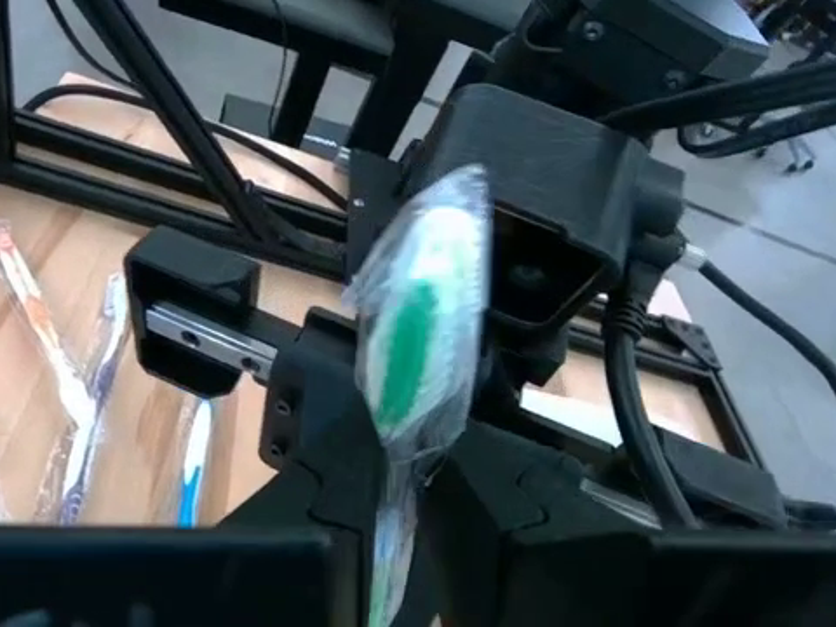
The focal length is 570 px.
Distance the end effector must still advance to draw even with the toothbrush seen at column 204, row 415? approximately 9.3 inches
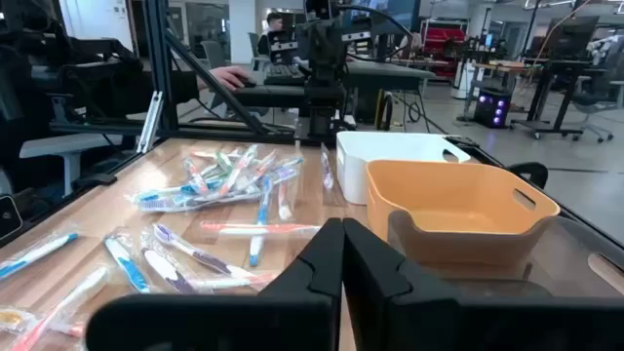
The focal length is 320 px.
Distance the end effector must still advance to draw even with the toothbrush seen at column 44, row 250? approximately 7.7 inches
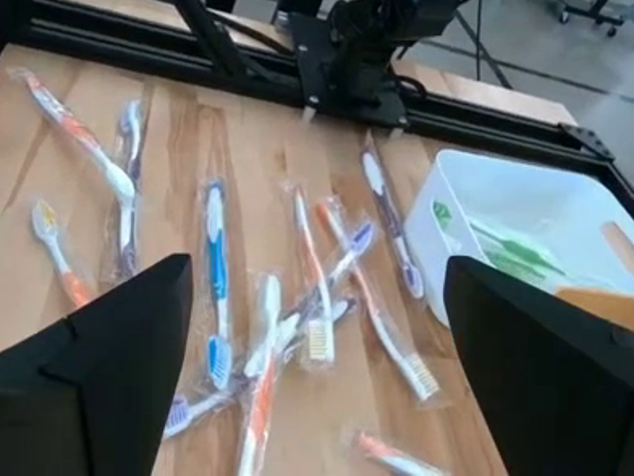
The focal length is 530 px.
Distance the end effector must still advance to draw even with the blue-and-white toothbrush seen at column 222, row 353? approximately 6.8 inches
